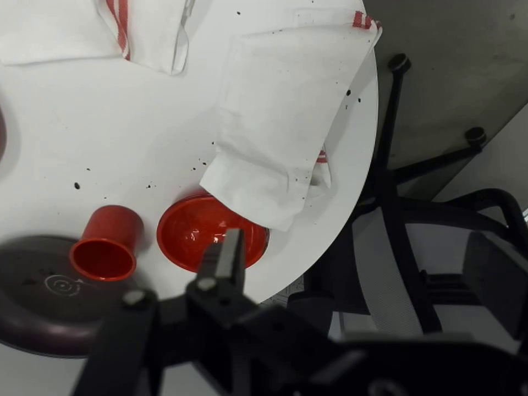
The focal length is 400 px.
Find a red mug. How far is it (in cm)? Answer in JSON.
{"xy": [102, 254], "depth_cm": 60.2}
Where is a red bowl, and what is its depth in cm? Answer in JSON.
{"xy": [197, 219], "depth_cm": 62.1}
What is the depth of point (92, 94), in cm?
49.6
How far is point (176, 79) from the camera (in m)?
0.487
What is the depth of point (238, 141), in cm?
51.9
